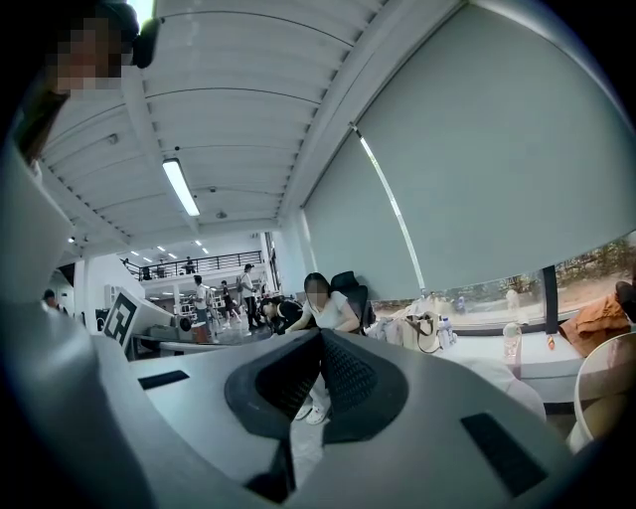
Depth comparison of the spot at x=192, y=173 and the spot at x=401, y=205: the farther is the spot at x=192, y=173.
In camera coordinates, the spot at x=327, y=232 has a depth of two hundred fourteen centimetres.
The spot at x=255, y=172 and the spot at x=327, y=232 are one hundred forty-seven centimetres apart.
The distance of the spot at x=298, y=288 from the spot at x=401, y=205 is about two hundred forty-eight centimetres.
The vector from the spot at x=230, y=206 to the spot at x=350, y=242 has a length of two hundred forty-five centimetres.
The spot at x=255, y=172 appears at a camera distance of two hundred six centimetres.
The depth of the spot at x=298, y=288 is three hundred two centimetres.
